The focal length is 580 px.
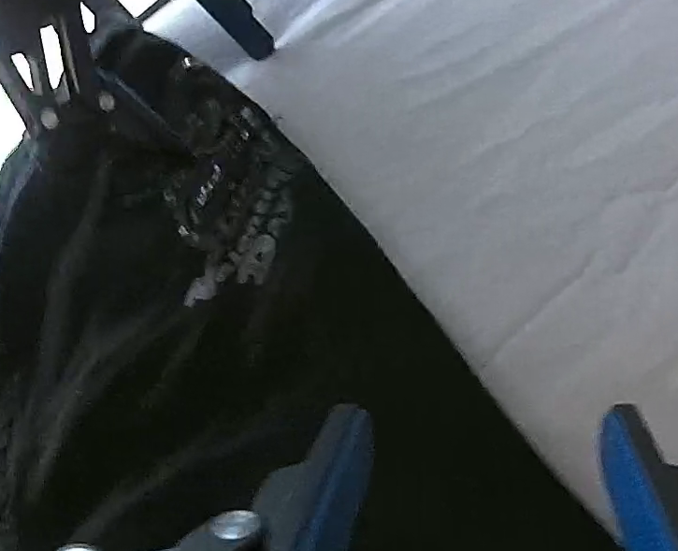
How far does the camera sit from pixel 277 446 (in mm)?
209

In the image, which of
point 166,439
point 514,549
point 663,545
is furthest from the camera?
point 166,439

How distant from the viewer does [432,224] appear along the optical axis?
0.227 m

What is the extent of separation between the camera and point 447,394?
0.644 feet

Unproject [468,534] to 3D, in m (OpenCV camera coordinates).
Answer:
(0.038, 0.084, 0.169)

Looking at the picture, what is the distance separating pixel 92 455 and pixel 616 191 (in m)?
0.248

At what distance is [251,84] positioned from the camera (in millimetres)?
299

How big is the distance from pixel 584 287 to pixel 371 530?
114 millimetres

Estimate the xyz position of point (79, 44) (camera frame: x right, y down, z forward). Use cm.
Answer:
(-14.3, -11.7, 26.3)

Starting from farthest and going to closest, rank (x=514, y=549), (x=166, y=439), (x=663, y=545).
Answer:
(x=166, y=439)
(x=514, y=549)
(x=663, y=545)

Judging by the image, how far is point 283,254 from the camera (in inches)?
9.52

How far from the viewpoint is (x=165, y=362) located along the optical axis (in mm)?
240

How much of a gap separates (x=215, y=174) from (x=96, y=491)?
0.156 meters

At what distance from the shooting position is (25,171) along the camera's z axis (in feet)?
1.005

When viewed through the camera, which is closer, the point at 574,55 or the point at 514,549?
the point at 514,549

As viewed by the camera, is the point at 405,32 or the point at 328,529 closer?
the point at 328,529

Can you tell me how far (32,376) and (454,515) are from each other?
223 mm

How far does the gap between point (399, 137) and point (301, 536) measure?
0.197 meters

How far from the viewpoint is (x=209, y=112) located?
28.3cm

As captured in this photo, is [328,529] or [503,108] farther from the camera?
[503,108]

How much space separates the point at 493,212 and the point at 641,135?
70mm

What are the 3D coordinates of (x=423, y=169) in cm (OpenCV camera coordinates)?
(3.5, -4.5, 23.8)

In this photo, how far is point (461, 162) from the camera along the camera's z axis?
23.1 centimetres
